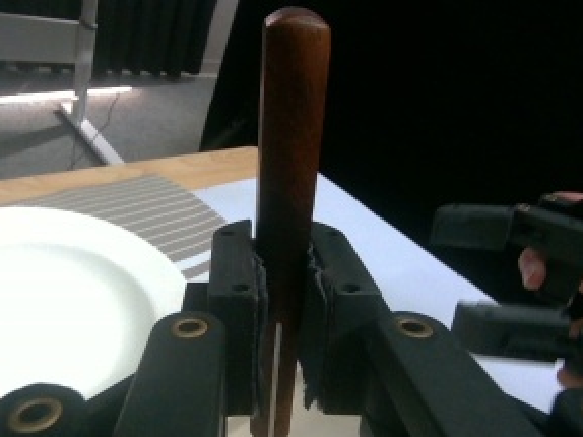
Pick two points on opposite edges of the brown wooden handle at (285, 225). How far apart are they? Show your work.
Physical span: about 1.1 cm
Opposite edges: (257, 224), (310, 226)
Span in pixels = sqrt((310 - 257)^2 + (226 - 224)^2) = 53 px
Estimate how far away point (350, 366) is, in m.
0.079
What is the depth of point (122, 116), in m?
2.006
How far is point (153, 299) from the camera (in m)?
0.321
